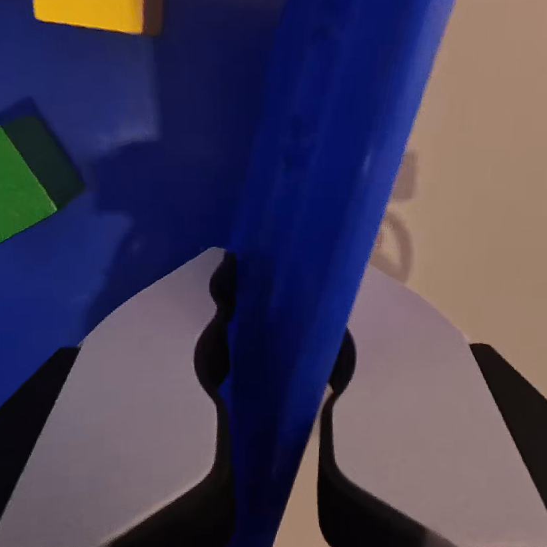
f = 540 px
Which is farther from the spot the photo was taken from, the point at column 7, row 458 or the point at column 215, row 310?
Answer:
the point at column 215, row 310
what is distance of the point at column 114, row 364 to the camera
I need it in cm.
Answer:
9cm
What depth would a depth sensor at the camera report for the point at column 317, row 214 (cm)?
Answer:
9cm
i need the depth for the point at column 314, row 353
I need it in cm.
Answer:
9cm
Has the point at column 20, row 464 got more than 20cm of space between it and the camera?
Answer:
nope
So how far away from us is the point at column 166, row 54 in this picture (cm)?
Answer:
15cm
